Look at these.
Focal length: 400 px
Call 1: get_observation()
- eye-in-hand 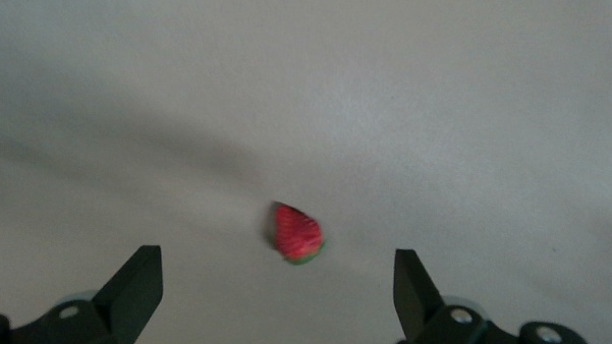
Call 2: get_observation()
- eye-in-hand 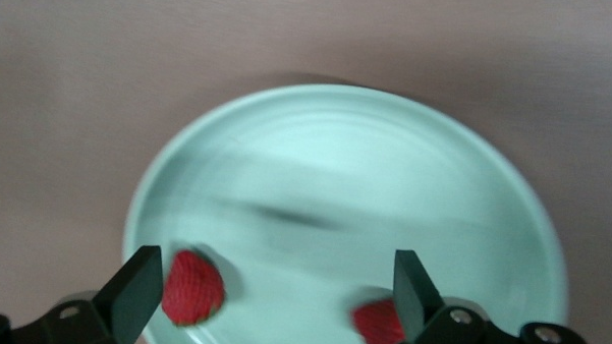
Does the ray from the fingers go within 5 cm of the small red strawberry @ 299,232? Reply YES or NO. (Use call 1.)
YES
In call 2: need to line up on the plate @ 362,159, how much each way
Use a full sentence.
To point right at the plate @ 362,159, I need to shift 3.8 cm to the right and 4.3 cm up.
